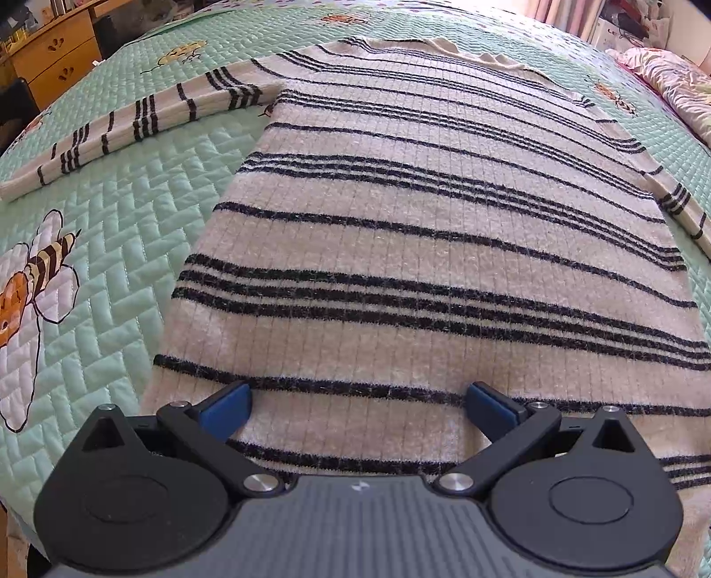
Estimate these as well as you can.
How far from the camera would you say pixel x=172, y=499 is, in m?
around 0.049 metres

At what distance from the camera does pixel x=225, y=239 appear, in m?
around 0.164 metres

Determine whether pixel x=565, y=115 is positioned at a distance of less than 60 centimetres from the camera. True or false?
true

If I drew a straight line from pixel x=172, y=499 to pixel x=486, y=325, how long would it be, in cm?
around 14.5 centimetres

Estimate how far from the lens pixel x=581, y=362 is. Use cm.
around 14.7 centimetres

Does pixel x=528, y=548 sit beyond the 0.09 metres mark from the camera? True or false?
false

